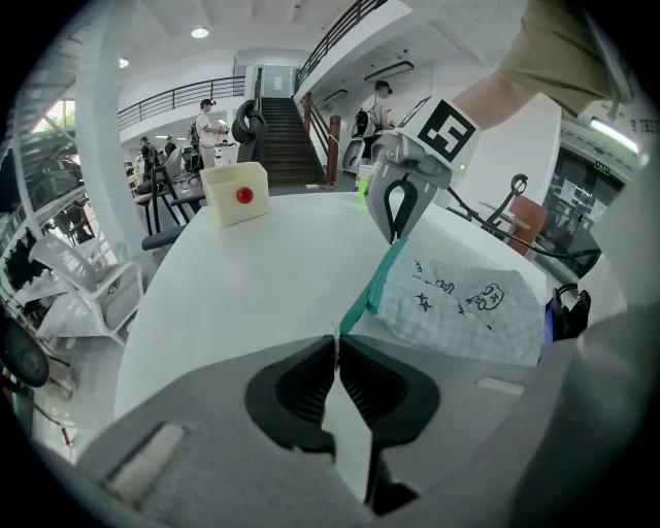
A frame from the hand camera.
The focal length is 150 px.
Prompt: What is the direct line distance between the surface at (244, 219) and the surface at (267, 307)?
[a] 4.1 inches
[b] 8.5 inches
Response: [b]

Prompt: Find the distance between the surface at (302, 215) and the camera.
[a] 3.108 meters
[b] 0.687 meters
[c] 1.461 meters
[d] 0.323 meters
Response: [d]

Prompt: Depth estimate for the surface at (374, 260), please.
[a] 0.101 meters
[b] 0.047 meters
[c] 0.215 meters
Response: [c]

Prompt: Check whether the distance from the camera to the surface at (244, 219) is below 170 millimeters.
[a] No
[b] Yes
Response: [a]

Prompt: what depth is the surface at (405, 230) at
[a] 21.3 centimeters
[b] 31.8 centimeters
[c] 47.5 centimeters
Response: [a]

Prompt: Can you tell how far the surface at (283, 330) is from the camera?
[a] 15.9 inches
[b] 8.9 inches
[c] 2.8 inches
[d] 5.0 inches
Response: [d]

